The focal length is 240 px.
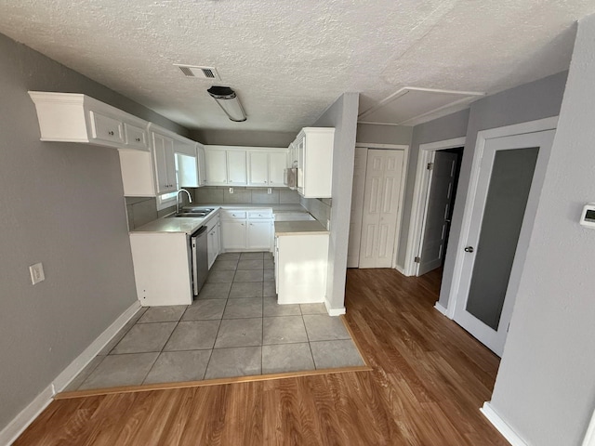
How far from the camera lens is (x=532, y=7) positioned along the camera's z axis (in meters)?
1.14

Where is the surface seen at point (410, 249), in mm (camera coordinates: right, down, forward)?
(1868, 438, 3941)

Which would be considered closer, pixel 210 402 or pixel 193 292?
pixel 210 402

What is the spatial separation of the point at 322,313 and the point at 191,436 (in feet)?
5.59

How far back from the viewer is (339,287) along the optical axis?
2.79m

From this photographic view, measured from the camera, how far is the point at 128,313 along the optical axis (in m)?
2.69

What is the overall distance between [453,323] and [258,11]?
3.36 meters

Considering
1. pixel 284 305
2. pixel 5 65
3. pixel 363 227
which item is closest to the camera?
pixel 5 65

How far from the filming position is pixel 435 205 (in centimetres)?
384

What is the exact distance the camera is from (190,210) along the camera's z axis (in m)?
4.29

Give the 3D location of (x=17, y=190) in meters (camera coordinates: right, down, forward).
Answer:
(-1.80, -0.21, 1.53)

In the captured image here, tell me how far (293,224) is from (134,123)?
2.09 m

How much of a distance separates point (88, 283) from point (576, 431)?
3434 millimetres

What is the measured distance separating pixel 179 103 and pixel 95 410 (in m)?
3.10

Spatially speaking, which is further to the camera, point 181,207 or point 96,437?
point 181,207

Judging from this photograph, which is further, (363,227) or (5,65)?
(363,227)

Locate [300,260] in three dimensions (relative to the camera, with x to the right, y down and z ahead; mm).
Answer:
(41, 471, 2984)

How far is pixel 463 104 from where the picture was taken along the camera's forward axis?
2674 mm

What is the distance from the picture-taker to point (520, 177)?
2.10 metres

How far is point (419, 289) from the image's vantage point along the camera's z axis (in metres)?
3.55

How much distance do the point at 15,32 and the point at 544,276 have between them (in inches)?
134

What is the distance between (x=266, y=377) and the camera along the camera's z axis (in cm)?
194

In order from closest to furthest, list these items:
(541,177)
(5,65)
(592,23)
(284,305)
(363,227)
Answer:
(592,23)
(5,65)
(541,177)
(284,305)
(363,227)
